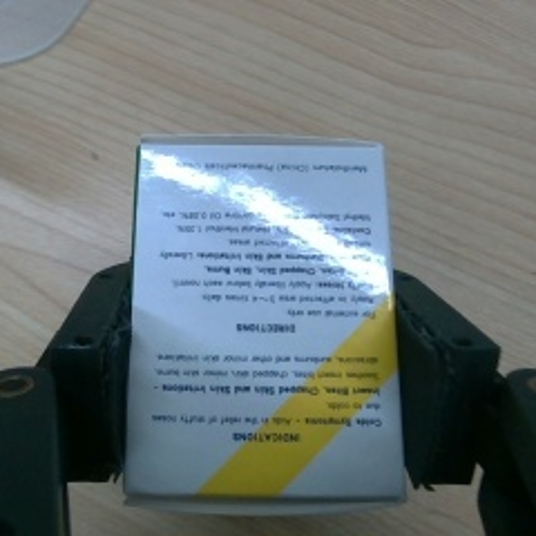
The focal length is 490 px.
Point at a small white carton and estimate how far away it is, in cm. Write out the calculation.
Position in the image: (264, 420)
Endpoints: (132, 324), (394, 324)
Size in the image = 394 - 132 = 262 px
Real size ≈ 4.5 cm
Distance = focal length · real size / size in the image = 490 · 4.5 / 262 = 8.4 cm
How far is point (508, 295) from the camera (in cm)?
14.3
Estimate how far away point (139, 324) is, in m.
0.084
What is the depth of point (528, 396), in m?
0.063
